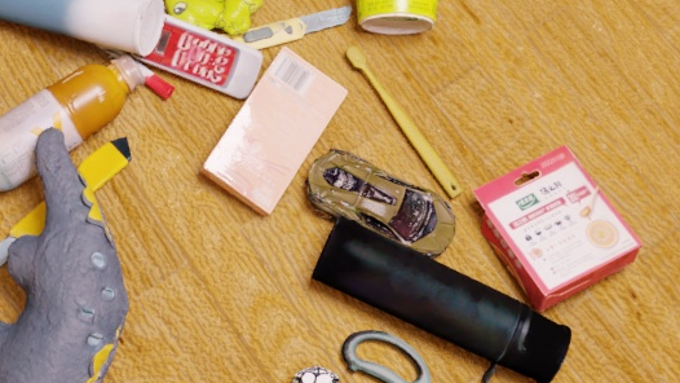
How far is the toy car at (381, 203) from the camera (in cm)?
118.9
